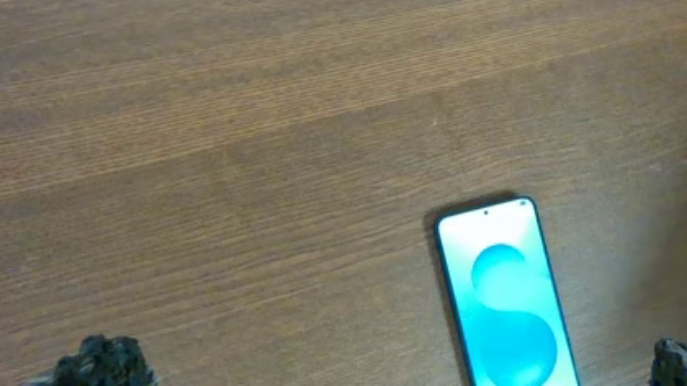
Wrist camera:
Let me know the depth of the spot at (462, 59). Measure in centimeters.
38.0 centimeters, roughly.

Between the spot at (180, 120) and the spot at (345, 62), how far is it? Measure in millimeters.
Roughly 115 millimeters.

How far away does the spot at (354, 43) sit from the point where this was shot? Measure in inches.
Close to 14.6 inches.

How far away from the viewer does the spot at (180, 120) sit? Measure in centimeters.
About 35.2 centimeters from the camera.

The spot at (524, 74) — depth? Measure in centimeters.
Around 38.4 centimeters.

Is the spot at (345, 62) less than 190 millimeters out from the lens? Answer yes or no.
no

